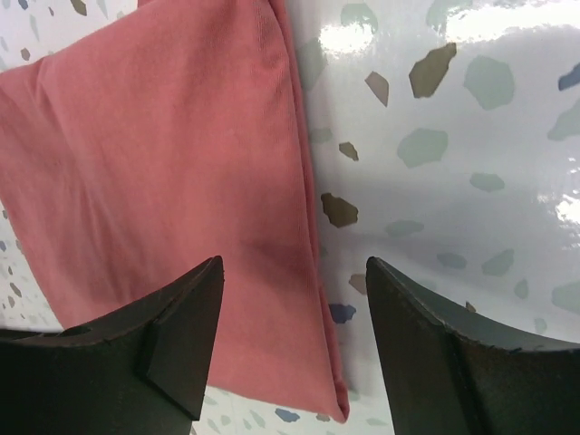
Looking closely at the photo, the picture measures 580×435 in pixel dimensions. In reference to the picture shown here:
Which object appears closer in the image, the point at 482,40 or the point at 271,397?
the point at 482,40

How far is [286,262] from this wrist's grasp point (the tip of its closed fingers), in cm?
1.5

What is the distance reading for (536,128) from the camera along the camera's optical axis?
0.119 m

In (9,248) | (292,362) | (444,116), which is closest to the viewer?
(444,116)

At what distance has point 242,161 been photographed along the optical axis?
0.526ft

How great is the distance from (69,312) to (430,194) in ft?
0.902

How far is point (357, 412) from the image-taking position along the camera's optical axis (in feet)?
0.678

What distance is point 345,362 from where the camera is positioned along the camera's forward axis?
19.7 cm

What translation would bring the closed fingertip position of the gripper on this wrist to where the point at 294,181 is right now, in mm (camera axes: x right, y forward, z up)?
(0, 1, 35)

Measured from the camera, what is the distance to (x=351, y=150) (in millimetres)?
153

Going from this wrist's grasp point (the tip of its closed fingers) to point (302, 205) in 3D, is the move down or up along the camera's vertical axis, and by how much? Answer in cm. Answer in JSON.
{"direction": "up", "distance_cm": 2.5}

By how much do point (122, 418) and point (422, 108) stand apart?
0.132m

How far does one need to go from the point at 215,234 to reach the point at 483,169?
0.125 metres

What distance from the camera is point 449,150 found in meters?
0.134

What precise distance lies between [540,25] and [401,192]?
0.230ft

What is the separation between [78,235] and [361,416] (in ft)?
0.705

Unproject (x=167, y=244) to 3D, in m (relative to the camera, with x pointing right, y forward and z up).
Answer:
(-0.074, 0.203, -0.012)

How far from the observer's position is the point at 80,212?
22.9cm

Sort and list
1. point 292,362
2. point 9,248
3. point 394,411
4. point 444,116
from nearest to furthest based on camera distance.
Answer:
1. point 394,411
2. point 444,116
3. point 292,362
4. point 9,248

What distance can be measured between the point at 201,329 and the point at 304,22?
124 mm

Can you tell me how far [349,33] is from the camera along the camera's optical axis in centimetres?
13.7

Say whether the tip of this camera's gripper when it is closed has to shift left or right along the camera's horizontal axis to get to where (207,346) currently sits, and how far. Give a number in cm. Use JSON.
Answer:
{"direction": "left", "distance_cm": 3.0}

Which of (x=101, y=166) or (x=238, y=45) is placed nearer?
(x=238, y=45)

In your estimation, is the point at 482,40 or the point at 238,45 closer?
the point at 482,40

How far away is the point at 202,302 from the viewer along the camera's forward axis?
0.383 feet

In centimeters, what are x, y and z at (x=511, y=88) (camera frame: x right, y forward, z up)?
(7.2, 11.8, 4.5)

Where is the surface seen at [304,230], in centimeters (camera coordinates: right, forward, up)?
(0.3, 15.4, -0.3)
